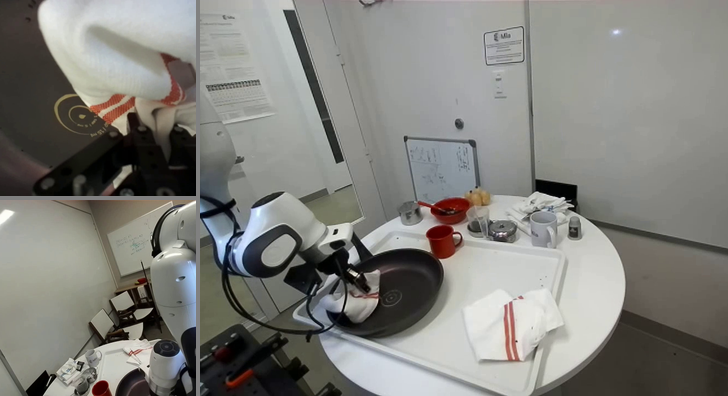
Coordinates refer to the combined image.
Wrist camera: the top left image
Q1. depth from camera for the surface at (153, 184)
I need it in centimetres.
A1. 7.5

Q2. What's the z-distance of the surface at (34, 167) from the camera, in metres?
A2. 0.296

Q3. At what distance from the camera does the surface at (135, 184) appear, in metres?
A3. 0.086

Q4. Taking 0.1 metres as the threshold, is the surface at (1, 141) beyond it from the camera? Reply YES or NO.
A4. YES.

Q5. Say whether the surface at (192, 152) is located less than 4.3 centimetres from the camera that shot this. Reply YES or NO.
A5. NO.

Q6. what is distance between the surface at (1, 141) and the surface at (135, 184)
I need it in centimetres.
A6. 23.6

